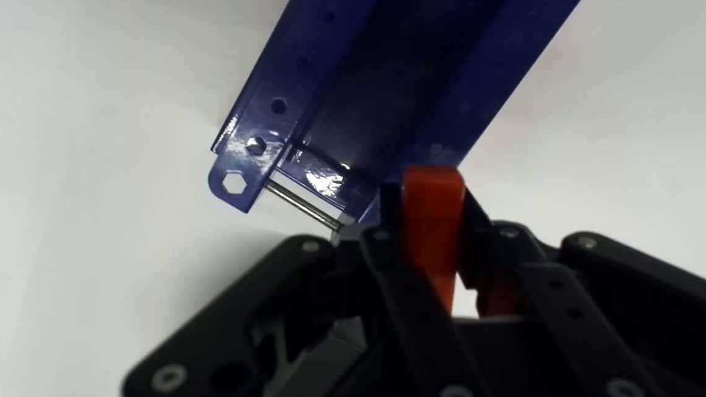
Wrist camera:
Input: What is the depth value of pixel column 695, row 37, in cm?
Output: 26.7 centimetres
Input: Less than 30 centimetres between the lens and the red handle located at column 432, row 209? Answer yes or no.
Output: yes
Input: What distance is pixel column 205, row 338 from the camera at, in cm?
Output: 8.7 centimetres
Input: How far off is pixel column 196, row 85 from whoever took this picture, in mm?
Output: 289 millimetres
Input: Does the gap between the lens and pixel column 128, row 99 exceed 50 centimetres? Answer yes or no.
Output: no
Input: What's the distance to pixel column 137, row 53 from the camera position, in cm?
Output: 28.7 centimetres
